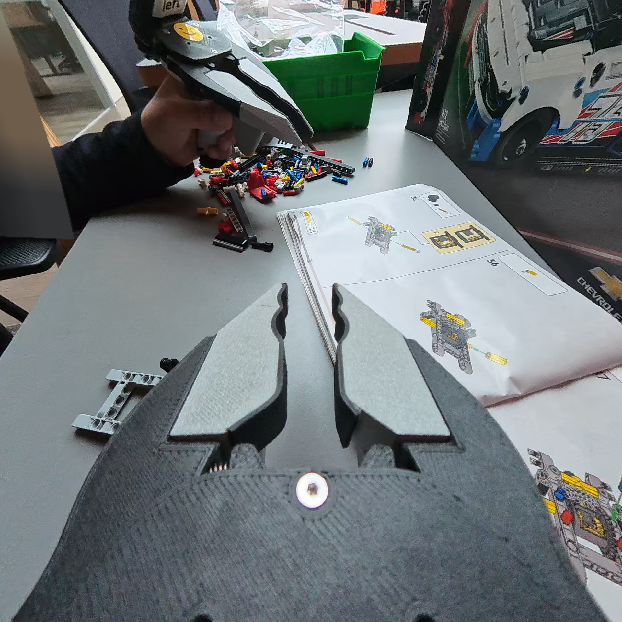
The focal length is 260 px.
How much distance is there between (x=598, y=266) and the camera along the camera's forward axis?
19.9cm

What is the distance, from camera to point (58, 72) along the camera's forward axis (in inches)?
130.74

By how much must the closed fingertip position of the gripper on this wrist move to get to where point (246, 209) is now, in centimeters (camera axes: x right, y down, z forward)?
(-8.1, -11.4, 17.6)

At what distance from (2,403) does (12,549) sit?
10.1 centimetres

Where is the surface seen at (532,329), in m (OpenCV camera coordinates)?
(0.156, 0.013, 0.185)

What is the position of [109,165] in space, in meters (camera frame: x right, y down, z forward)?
(-0.243, -0.176, 0.315)

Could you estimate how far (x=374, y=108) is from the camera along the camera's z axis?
53.9 centimetres

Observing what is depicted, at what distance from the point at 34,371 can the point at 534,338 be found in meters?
0.37

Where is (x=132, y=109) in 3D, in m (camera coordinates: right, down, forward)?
(-0.730, -0.826, 1.069)

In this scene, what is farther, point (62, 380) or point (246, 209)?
point (246, 209)

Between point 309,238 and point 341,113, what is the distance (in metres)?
0.32

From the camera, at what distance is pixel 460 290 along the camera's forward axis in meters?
0.22

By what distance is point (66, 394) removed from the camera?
188mm

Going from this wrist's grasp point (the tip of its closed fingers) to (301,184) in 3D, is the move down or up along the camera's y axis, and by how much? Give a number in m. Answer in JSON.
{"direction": "up", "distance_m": 0.152}

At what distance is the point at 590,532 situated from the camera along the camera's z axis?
124mm

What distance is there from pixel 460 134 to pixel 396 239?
0.699ft

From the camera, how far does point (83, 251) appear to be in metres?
0.29

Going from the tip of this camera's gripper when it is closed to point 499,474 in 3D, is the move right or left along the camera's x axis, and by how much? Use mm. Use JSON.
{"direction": "right", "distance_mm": 41}

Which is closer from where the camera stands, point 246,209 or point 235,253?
point 235,253

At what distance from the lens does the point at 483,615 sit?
0.121ft

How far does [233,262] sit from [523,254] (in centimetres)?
28.3

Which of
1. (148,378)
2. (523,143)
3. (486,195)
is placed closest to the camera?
(148,378)

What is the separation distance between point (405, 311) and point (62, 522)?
0.815 feet

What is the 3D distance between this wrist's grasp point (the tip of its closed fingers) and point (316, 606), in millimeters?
129

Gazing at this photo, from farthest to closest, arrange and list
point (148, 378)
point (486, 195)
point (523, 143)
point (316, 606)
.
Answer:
point (486, 195) → point (523, 143) → point (148, 378) → point (316, 606)

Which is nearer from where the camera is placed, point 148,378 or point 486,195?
point 148,378

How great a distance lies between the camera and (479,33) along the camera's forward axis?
300 millimetres
